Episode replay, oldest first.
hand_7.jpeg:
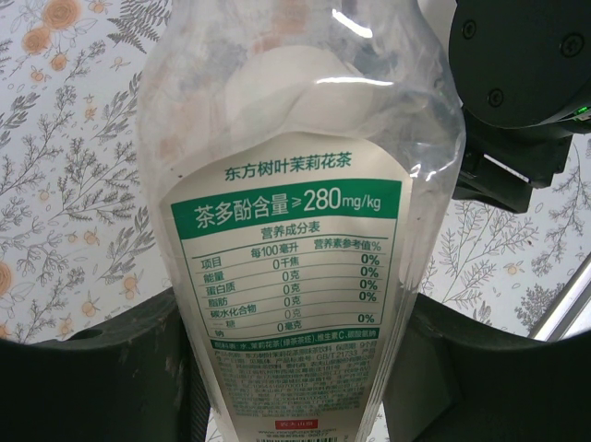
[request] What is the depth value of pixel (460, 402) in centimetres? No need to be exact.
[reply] 7
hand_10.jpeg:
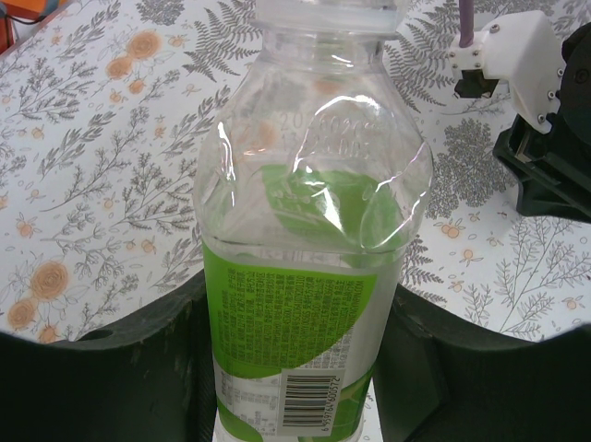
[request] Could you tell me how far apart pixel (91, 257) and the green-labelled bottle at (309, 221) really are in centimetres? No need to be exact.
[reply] 37
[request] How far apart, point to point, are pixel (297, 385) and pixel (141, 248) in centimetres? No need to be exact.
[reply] 32
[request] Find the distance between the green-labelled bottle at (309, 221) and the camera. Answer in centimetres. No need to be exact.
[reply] 8
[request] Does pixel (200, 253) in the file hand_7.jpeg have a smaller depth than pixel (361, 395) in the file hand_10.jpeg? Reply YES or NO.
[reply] YES.
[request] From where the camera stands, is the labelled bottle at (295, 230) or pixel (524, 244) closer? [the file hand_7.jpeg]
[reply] labelled bottle at (295, 230)
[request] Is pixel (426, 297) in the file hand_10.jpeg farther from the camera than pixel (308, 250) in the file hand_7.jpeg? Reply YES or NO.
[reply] YES.
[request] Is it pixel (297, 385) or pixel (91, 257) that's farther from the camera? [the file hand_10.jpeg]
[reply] pixel (91, 257)
